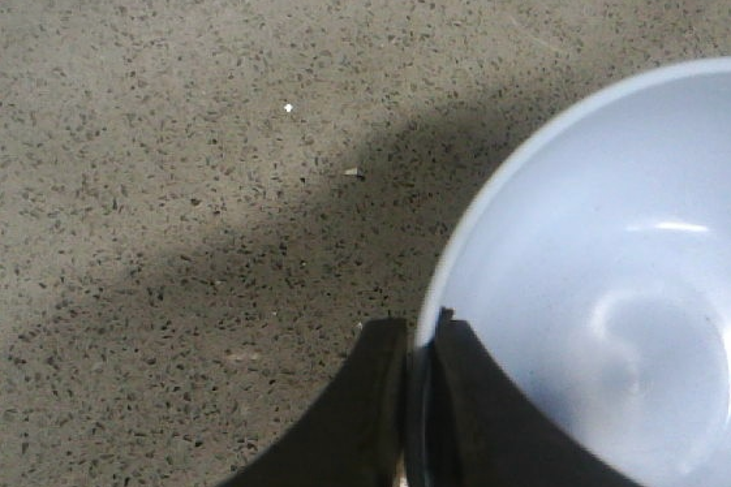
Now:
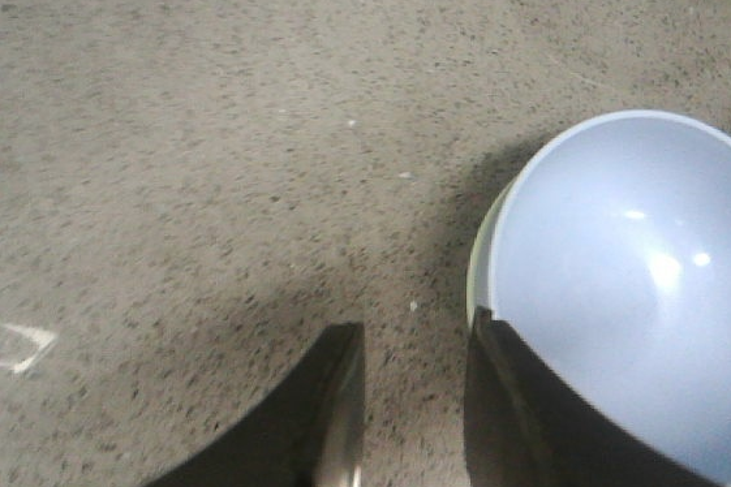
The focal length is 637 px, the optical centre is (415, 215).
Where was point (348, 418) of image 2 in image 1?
on the gripper
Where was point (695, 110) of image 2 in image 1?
hidden
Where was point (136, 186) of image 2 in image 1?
[25, 186]
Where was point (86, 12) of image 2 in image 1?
out of view
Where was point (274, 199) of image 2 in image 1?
[198, 201]
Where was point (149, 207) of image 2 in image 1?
[42, 212]
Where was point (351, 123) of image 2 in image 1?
[289, 107]
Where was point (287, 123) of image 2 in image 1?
[212, 106]
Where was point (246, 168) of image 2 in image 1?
[163, 163]
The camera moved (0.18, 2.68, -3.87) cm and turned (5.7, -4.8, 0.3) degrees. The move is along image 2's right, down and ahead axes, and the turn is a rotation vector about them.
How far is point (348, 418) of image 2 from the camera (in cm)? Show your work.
Same point in image 1: it moves with the camera, so can't triangulate
Depth by eye ~ 9.8 cm
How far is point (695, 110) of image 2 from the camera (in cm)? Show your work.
Same point in image 1: hidden, so can't triangulate
Depth by eye ~ 32.5 cm
